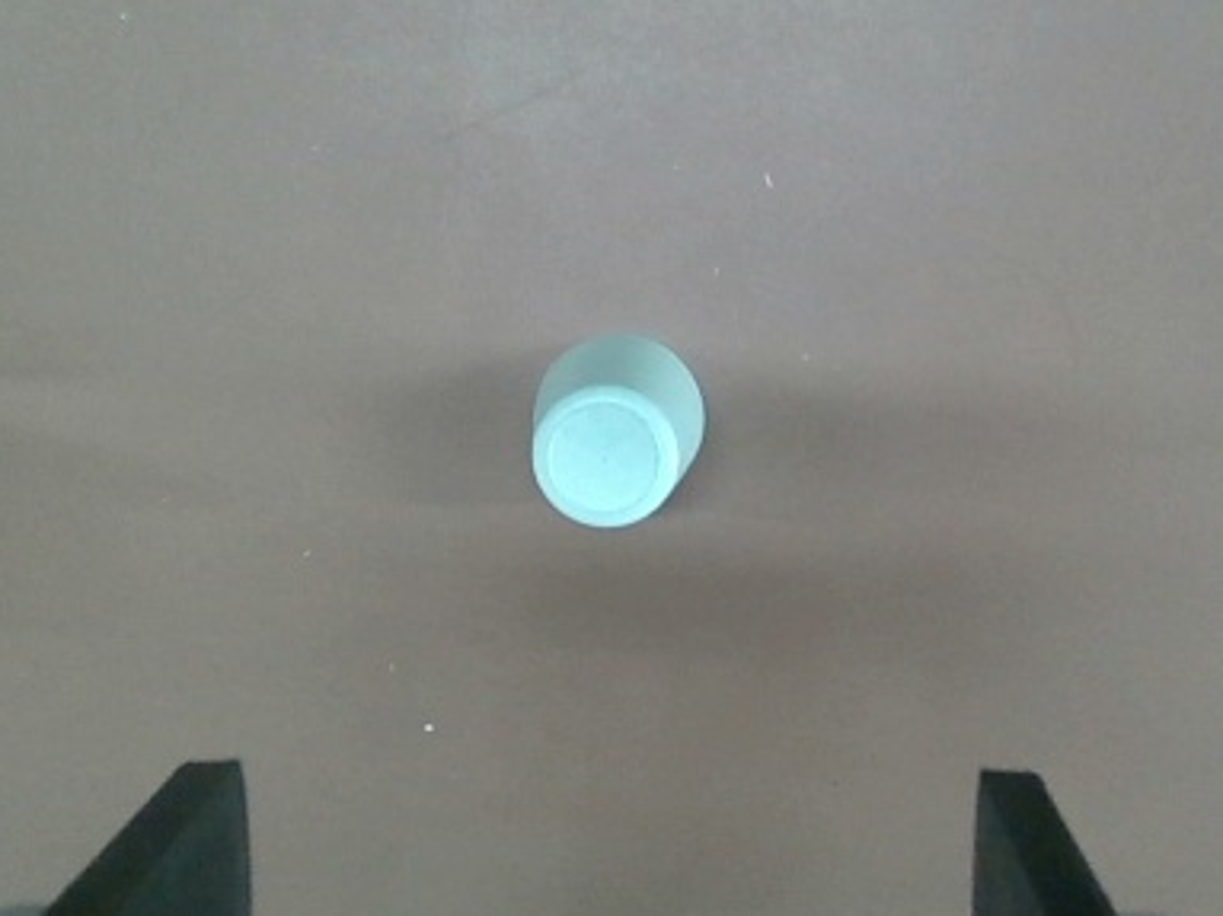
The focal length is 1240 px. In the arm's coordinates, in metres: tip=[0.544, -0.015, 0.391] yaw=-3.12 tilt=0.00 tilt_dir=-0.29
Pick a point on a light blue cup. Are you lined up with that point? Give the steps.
Light blue cup: at (617, 400)
Going straight down, the gripper lands at: (676, 404)
Offset right in the picture ≈ -0.022 m
Offset up in the picture ≈ 0.005 m
Picture right, in the arm's axes = (cos(yaw), sin(yaw)) = (cos(-3.12), sin(-3.12)) = (-1.000, -0.022)
Picture up, in the arm's axes = (-sin(yaw), cos(yaw)) = (0.022, -1.000)
Move = offset right × picture right + offset up × picture up = -0.022 × (-1.000, -0.022) + 0.005 × (0.022, -1.000) = (0.022, -0.005) m
Target = tip + move = (0.544, -0.015) + (0.022, -0.005) = (0.566, -0.020) m
Distance to move = √(0.022² + (-0.005)²) = 0.023 m
Lined up (within 0.02 m)? 0.023 ≥ 0.02, so no
